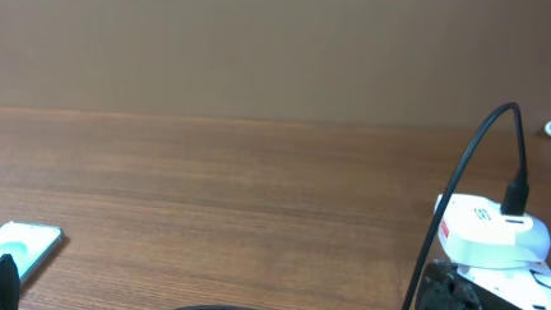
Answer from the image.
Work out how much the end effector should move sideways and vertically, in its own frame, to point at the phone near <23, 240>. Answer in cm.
Left: 18.6 centimetres, down: 18.5 centimetres.

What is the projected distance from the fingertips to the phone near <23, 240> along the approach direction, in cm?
23.7 centimetres.

